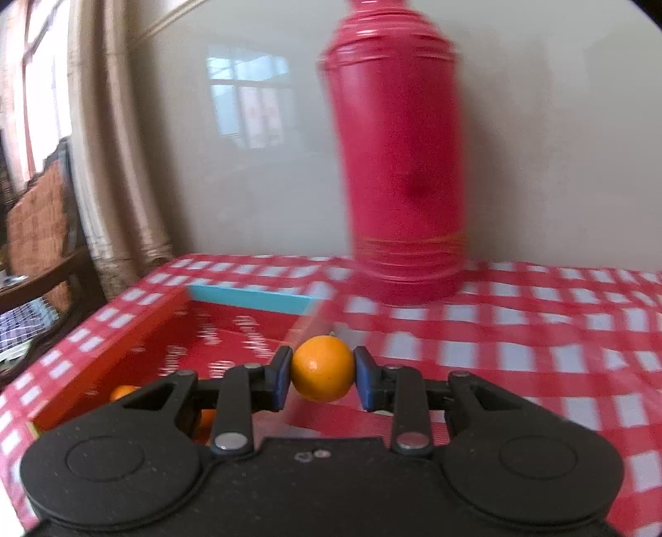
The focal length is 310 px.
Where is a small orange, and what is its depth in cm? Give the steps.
Pixel: (322, 364)
Opposite edges: (322, 335), (322, 402)
Span in the image = 402 - 335 = 67 px
Physical span: about 2.7 cm
Depth = focal length * physical span / span in the image = 310 * 2.7 / 67 = 12.5 cm
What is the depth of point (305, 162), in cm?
46.6
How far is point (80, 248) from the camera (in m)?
0.612
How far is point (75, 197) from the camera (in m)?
0.590
